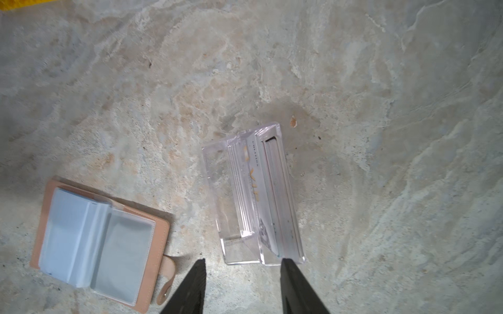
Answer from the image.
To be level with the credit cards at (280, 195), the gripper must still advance 4.5 centimeters.
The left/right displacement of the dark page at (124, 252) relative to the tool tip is 14.8 centimeters to the left.
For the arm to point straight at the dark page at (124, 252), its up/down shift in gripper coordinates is 9.6 centimeters down.
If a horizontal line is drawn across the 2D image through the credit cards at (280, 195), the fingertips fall below it.
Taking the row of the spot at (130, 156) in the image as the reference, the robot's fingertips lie below it.
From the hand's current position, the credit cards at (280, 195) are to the right.
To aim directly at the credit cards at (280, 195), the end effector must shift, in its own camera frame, up.
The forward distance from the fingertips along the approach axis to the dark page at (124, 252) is 8.5 centimeters.
